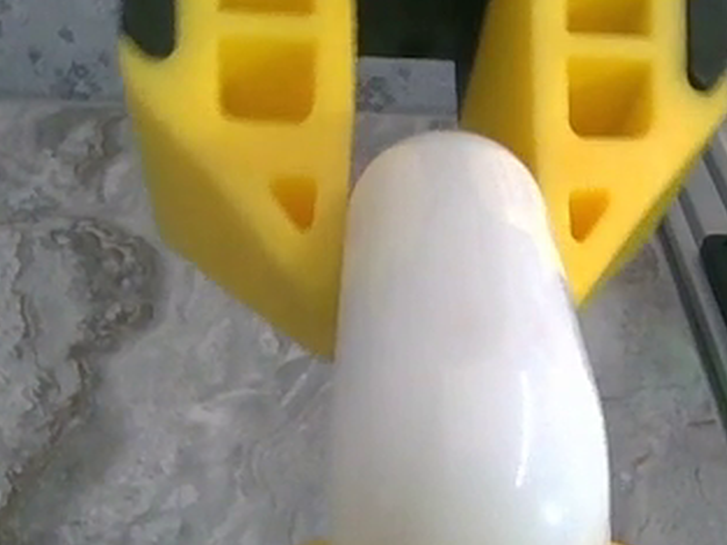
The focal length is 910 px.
point 544,140 z distance from camera (millimetres): 104
point 54,462 z distance from camera (millimetres): 416
point 82,455 z distance from camera (millimetres): 419
point 293,518 z distance from camera (millimetres): 393
point 182,212 z distance from camera (millimetres): 109
